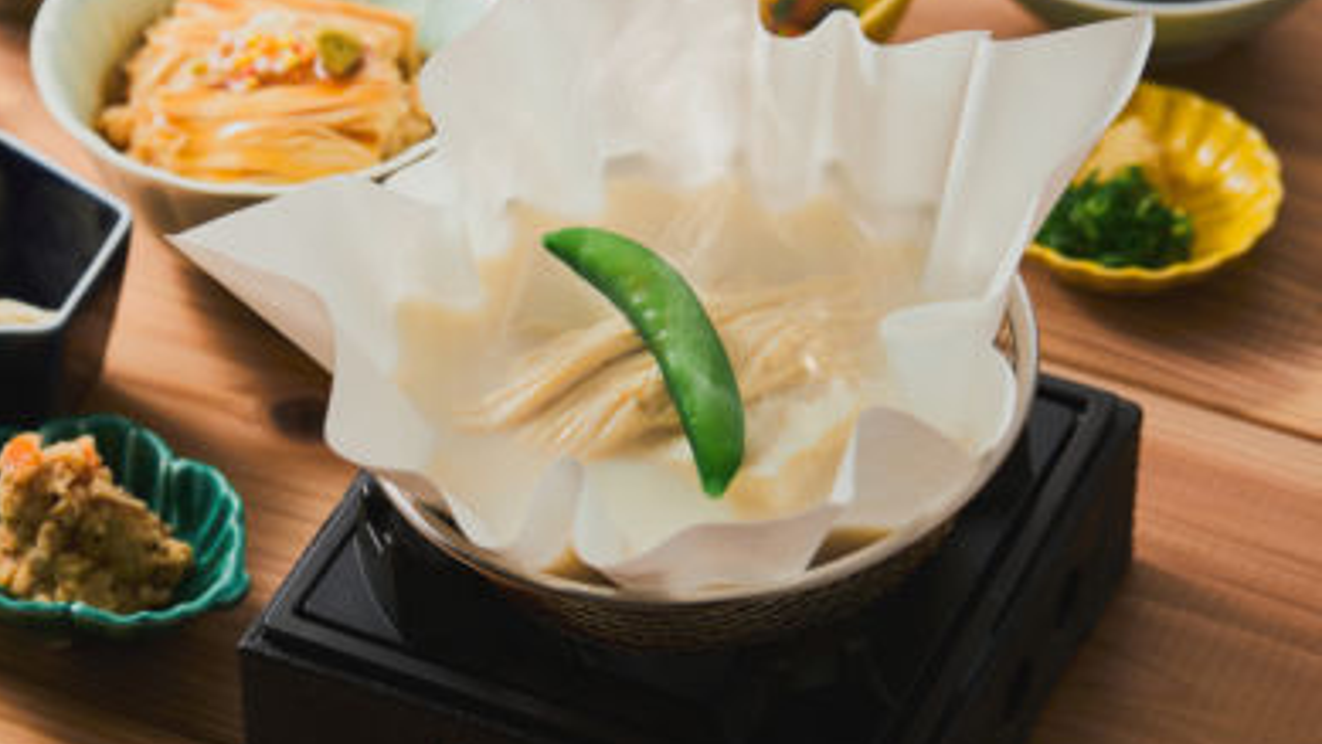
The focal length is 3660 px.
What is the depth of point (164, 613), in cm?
94.0
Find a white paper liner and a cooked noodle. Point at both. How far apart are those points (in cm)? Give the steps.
White paper liner: pixel (681, 120), depth ≈ 91.9 cm
Cooked noodle: pixel (633, 388), depth ≈ 87.1 cm
Gap in the image plane ≈ 6.8 cm
Depth gap = 91.9 - 87.1 = 4.8 cm
Total distance = sqrt(gap in the image plane^2 + depth gap^2) = sqrt(6.8^2 + 4.8^2) = 8.3 cm
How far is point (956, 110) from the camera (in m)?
0.89
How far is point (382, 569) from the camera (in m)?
0.90
